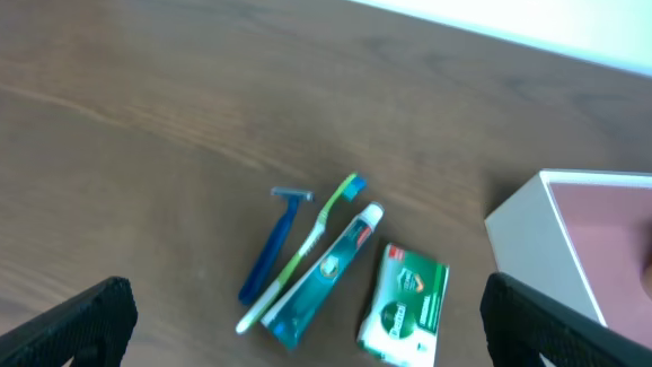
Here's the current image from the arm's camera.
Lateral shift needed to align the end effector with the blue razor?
Left 0.4 centimetres.
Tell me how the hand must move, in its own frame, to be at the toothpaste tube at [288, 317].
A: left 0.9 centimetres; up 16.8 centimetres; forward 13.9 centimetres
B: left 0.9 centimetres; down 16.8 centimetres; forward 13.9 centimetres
B: left 0.9 centimetres; down 16.8 centimetres; forward 13.9 centimetres
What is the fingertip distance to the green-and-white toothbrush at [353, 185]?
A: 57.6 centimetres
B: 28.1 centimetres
B: 28.1 centimetres
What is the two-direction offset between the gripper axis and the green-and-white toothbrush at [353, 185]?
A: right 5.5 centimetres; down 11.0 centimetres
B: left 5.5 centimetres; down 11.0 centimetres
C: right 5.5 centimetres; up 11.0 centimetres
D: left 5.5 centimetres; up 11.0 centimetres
A: right 5.5 centimetres; down 11.0 centimetres
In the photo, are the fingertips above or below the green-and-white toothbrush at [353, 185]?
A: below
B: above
A: below
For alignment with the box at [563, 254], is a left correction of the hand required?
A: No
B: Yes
A: No
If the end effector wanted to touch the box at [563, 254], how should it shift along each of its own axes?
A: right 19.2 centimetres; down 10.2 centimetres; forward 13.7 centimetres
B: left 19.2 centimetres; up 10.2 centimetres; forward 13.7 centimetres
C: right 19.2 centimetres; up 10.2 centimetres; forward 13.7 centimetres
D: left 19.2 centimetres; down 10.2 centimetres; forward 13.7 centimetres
A: right 19.2 centimetres; down 10.2 centimetres; forward 13.7 centimetres
